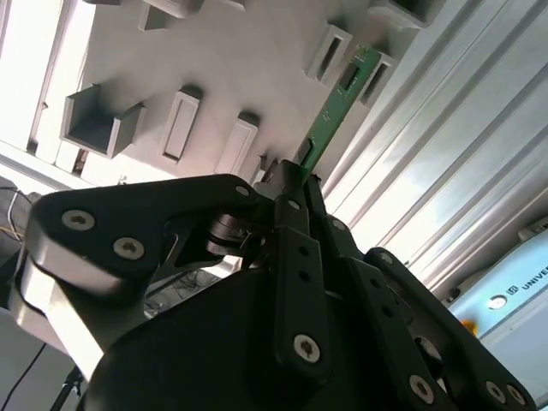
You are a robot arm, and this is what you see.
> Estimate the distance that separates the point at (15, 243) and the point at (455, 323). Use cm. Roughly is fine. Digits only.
163
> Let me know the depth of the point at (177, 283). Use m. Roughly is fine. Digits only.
1.44
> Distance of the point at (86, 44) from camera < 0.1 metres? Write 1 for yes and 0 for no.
0
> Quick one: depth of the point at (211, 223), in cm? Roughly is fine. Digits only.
11
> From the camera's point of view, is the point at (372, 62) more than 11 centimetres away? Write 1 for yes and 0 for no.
1
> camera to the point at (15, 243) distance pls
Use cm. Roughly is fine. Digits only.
133
